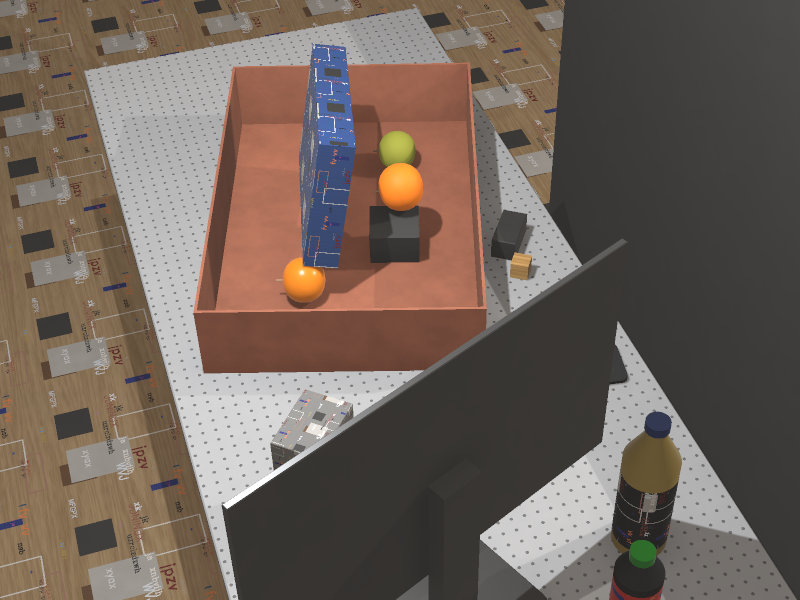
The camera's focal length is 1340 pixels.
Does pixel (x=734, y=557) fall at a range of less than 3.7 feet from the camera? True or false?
False
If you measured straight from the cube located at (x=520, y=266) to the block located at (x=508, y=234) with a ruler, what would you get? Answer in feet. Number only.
0.2
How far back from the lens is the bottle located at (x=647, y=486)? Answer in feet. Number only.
5.1
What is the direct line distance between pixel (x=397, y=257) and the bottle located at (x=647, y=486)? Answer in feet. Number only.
2.1
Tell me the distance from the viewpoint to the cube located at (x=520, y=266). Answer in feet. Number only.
6.6
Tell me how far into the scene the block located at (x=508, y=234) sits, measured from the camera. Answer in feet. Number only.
6.7
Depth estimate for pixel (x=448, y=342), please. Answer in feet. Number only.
6.1
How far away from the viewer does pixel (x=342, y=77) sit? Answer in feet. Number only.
6.6
